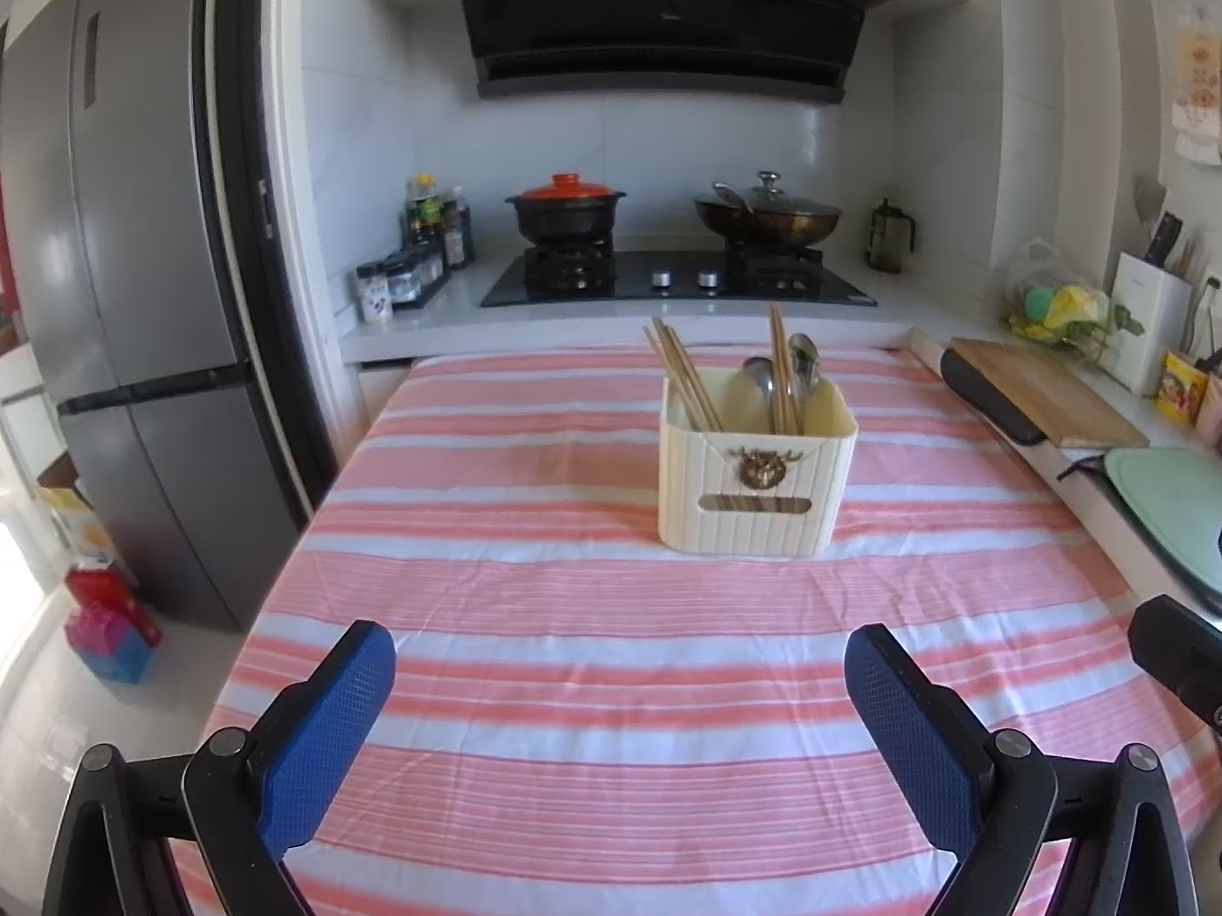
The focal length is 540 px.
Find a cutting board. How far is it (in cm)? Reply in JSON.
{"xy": [1036, 382], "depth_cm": 60.2}
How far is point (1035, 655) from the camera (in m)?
0.336
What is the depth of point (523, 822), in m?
0.273
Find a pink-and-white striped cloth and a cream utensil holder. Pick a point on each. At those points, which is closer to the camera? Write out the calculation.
Pink-and-white striped cloth: at (618, 756), depth ≈ 31.4 cm
Cream utensil holder: at (744, 492), depth ≈ 42.8 cm
Depths: 31.4 < 42.8
Closer: pink-and-white striped cloth
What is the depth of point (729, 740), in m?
0.319
